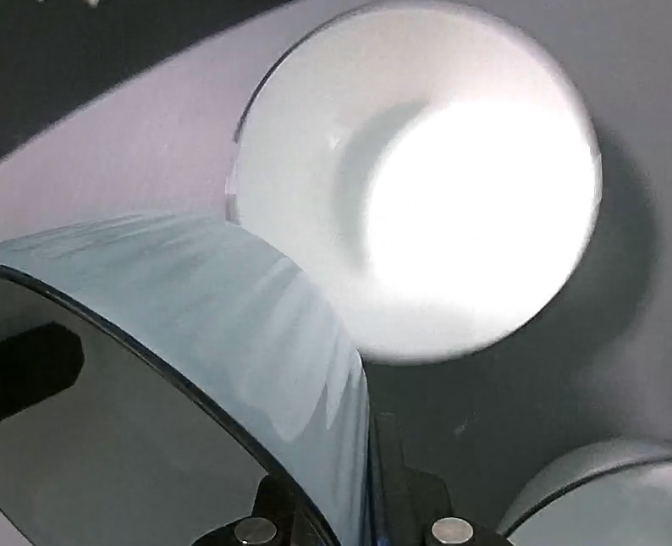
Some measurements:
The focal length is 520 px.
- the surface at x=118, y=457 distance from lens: 13.7 centimetres
